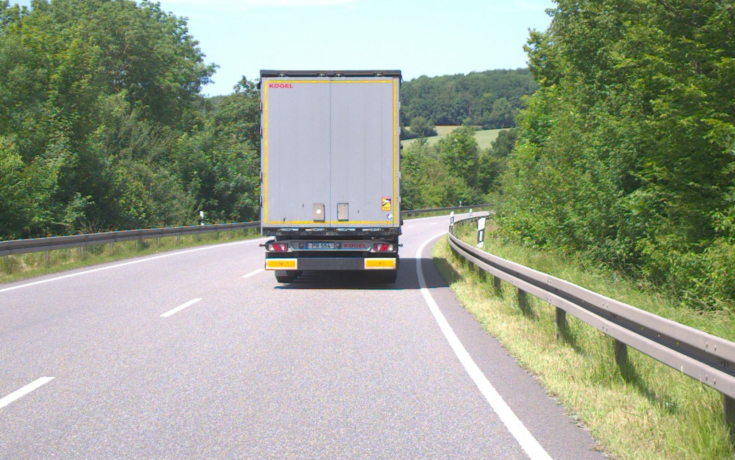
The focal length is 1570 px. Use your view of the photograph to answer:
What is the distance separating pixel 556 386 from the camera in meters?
13.1

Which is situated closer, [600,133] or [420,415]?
[420,415]

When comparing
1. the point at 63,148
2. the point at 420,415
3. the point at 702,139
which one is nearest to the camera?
the point at 420,415

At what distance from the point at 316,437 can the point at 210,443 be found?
696 mm

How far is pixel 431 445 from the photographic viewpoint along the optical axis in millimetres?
10017

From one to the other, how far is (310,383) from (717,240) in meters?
12.8

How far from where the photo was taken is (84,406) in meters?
11.8

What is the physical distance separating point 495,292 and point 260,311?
463cm

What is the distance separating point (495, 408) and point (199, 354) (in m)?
5.16

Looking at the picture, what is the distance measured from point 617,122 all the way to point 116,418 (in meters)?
22.4

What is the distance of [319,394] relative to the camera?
12.7 metres

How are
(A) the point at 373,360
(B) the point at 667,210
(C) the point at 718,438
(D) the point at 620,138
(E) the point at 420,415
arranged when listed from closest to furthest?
(C) the point at 718,438
(E) the point at 420,415
(A) the point at 373,360
(B) the point at 667,210
(D) the point at 620,138

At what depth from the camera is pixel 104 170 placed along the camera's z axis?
58462mm

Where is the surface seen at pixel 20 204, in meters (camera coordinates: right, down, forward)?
(-10.09, -0.75, 45.61)

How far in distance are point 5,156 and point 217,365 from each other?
31308mm

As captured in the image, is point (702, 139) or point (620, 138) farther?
point (620, 138)

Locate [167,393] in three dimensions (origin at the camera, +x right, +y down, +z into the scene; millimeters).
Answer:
(-1620, 1315, 12741)

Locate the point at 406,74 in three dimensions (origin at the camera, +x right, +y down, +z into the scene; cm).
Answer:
(67, -270, 2751)

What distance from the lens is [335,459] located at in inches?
378

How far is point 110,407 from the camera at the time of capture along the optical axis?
11808 millimetres

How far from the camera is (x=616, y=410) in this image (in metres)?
11.5

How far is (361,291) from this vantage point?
27.8 metres

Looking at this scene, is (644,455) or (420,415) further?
(420,415)
